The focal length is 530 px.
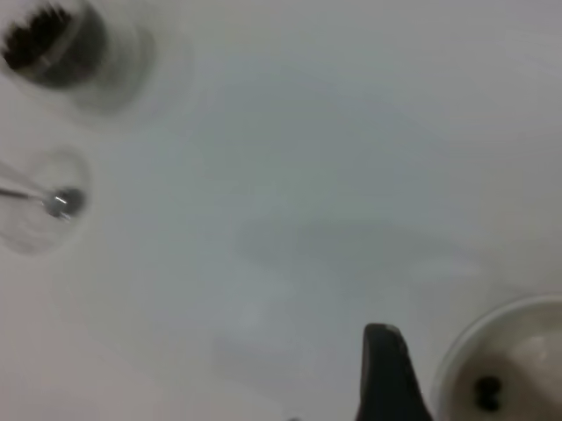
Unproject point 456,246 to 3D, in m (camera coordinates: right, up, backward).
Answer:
(0.089, -0.015, -0.267)

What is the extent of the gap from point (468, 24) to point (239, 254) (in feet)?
0.61

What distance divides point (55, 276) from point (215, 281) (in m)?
0.14

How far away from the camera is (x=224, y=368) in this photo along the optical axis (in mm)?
307

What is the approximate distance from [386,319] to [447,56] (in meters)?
0.15

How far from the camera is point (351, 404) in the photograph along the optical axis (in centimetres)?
26.7

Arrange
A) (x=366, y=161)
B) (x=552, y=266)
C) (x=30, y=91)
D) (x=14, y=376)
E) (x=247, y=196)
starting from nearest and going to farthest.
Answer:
(x=552, y=266) → (x=366, y=161) → (x=247, y=196) → (x=14, y=376) → (x=30, y=91)

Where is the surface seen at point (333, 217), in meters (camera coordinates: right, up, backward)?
(0.033, -0.002, -0.305)

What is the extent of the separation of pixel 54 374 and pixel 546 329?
0.994 feet

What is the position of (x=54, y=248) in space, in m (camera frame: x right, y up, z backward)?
(-0.167, -0.025, -0.406)

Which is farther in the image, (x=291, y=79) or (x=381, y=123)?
(x=291, y=79)

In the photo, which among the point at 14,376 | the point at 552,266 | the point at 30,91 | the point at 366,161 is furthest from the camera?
the point at 30,91

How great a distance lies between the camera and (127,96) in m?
0.42

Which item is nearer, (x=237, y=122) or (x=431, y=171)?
(x=431, y=171)

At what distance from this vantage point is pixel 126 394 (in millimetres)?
333

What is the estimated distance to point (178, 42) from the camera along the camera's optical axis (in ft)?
1.36

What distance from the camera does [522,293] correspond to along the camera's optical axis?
0.25 metres

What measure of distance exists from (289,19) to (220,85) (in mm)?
65

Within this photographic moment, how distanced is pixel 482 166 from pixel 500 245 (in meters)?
0.04

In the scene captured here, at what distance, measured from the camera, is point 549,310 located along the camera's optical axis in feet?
0.79

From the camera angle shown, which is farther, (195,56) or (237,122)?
(195,56)

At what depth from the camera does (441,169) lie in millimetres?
284

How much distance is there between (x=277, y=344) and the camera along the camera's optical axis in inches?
11.65
